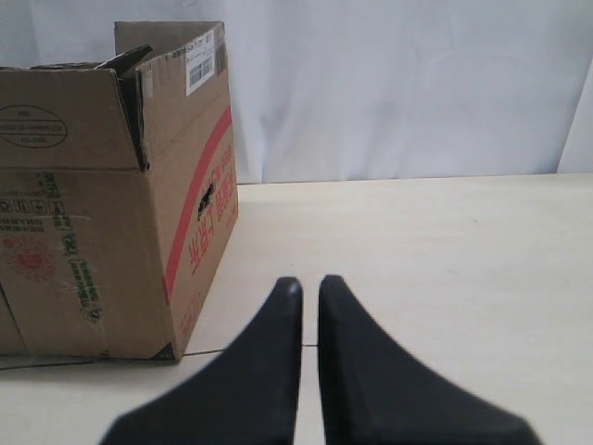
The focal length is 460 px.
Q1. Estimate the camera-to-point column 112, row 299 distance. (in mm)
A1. About 336 millimetres from the camera.

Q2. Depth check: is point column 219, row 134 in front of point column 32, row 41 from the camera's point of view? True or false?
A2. true

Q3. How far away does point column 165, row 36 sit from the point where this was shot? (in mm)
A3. Approximately 476 millimetres.

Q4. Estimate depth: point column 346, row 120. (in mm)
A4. 648 millimetres from the camera.

